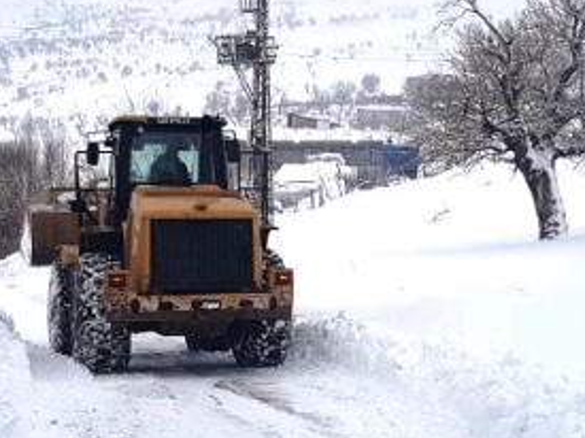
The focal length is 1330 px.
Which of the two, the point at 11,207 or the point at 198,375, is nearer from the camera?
the point at 198,375

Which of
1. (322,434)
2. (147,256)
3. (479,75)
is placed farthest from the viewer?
(479,75)

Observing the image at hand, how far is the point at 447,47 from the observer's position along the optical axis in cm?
3607

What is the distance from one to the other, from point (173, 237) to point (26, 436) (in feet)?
18.0

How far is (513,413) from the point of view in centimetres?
1094

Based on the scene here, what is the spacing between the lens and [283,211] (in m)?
79.4

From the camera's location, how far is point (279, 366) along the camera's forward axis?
658 inches

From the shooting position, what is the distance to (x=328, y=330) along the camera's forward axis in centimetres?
1777

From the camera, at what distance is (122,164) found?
1760cm

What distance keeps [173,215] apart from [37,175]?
52.4 metres

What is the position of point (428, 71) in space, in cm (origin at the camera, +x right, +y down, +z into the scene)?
(382, -414, 3703)

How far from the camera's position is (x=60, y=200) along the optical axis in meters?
20.4

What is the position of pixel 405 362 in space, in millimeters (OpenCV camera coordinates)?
(1254, 1590, 14674)

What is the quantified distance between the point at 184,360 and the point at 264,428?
6.29 metres

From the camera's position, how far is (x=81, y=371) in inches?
649

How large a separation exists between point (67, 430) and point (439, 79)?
80.3 ft

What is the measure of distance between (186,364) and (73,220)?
3.07 meters

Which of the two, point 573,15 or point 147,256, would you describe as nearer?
point 147,256

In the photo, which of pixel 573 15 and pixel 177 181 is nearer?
pixel 177 181

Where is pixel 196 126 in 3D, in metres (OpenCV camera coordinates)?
(-1.27, -1.24, 17.83)

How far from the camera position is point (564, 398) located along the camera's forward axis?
36.3 feet

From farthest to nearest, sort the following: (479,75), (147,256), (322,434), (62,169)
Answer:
(62,169), (479,75), (147,256), (322,434)

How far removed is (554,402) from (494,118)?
2325cm
